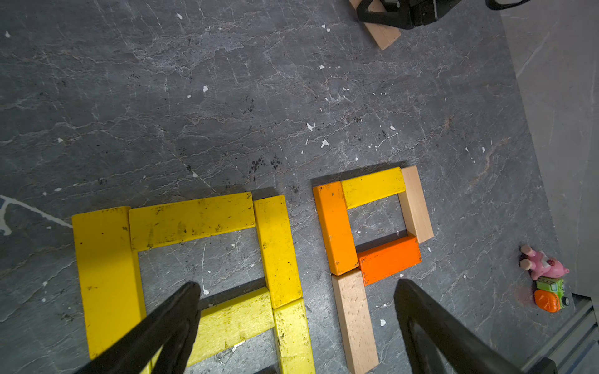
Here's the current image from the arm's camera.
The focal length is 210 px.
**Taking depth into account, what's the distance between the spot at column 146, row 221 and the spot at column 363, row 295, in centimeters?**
The straight-line distance between the spot at column 146, row 221 and the spot at column 363, row 295 is 20.9 cm.

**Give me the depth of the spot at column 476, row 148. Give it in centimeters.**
The camera sees the spot at column 476, row 148 at a depth of 35.5 cm.

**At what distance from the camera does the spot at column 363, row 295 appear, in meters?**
The depth of the spot at column 363, row 295 is 0.217 m.

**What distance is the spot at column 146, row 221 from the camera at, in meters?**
From the lens, the spot at column 146, row 221 is about 0.156 m away.

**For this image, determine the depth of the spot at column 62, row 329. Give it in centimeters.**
The distance from the camera to the spot at column 62, row 329 is 14.1 cm.

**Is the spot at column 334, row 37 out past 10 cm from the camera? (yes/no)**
Yes

